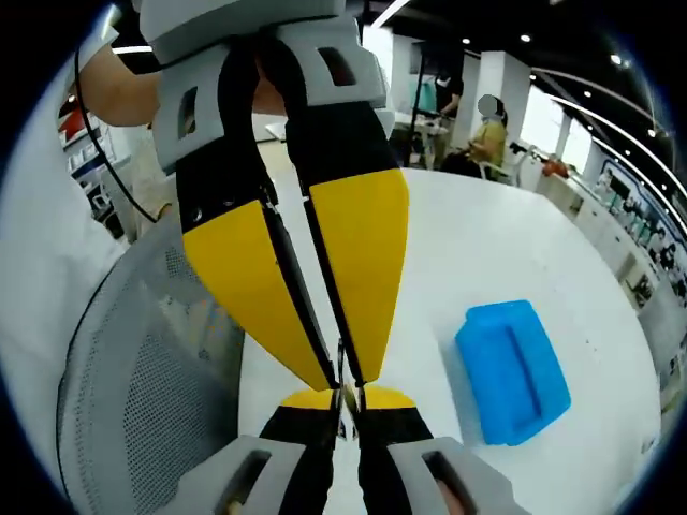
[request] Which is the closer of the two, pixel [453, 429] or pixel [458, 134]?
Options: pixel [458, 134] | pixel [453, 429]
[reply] pixel [453, 429]
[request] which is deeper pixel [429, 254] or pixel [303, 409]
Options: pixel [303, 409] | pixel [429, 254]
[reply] pixel [429, 254]
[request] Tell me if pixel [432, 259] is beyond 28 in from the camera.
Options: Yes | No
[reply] No
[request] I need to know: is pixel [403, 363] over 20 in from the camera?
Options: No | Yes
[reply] No
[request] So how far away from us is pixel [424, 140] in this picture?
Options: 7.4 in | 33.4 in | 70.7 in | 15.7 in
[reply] 70.7 in
